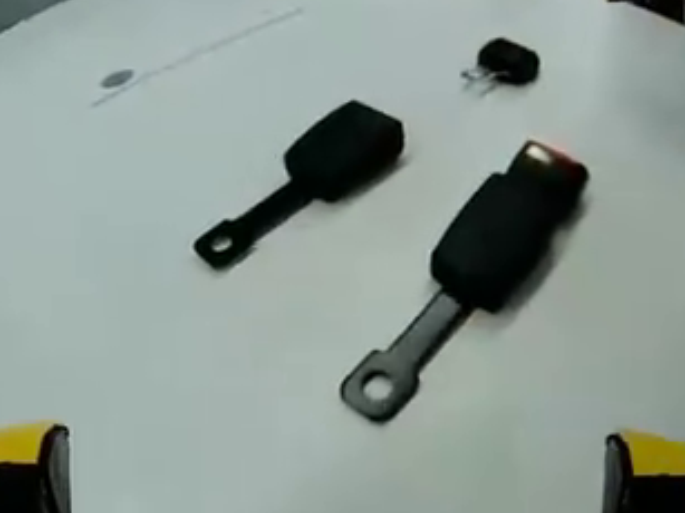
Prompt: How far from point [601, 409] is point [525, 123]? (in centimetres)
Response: Best guess: 23.1 centimetres.

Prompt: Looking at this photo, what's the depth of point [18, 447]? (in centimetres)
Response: Looks like 8.1 centimetres.

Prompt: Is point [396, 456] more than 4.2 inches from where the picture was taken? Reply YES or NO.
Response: YES.

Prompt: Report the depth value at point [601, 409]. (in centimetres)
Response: Close to 19.6 centimetres.

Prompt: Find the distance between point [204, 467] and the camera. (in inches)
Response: Roughly 7.5 inches.

